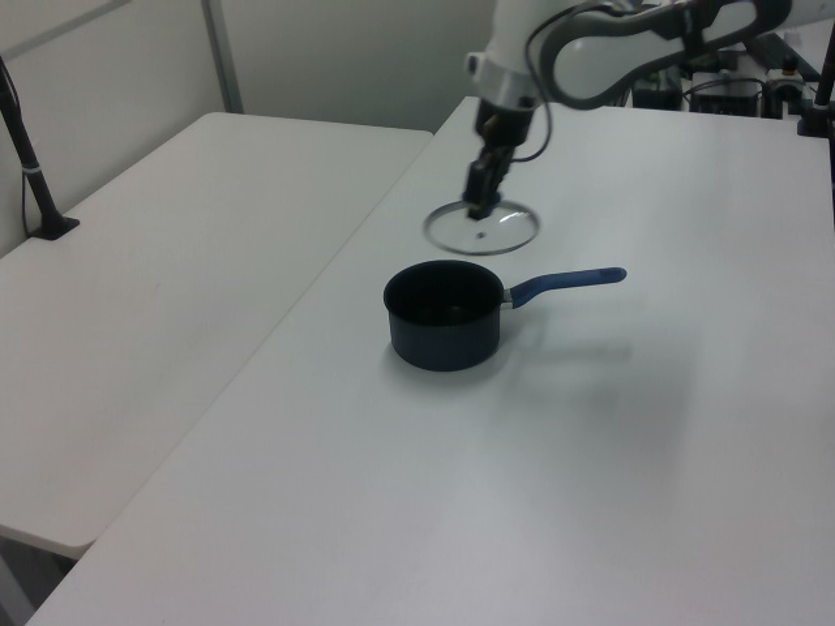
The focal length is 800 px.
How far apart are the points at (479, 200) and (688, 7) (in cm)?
36.1
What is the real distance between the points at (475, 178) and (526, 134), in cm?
8.8
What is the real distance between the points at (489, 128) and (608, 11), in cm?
21.1
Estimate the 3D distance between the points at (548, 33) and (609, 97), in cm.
12.6
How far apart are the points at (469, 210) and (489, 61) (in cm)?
20.9
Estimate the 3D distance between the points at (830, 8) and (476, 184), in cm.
44.4
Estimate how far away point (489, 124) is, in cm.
103.3
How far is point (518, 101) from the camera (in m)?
0.997
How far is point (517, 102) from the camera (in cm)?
99.8
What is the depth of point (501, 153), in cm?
107.2
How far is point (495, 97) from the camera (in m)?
1.003
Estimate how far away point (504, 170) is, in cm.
112.2
